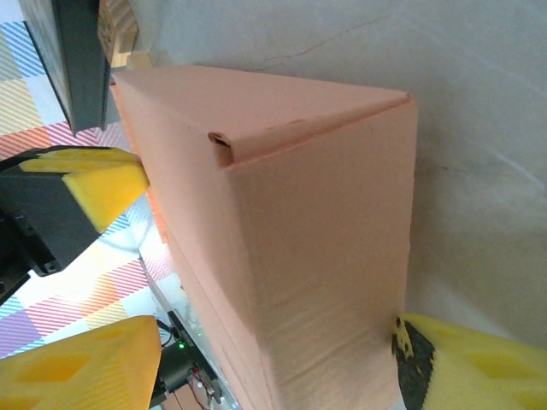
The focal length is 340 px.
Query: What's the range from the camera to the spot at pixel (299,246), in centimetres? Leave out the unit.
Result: 6.7
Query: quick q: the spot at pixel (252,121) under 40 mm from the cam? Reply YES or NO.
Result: NO
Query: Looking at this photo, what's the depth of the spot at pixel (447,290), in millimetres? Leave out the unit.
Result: 97
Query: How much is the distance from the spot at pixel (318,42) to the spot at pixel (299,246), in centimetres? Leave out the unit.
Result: 6.9
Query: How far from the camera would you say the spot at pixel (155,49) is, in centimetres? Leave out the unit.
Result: 21.7
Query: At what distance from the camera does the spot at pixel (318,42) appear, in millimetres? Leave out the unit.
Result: 102
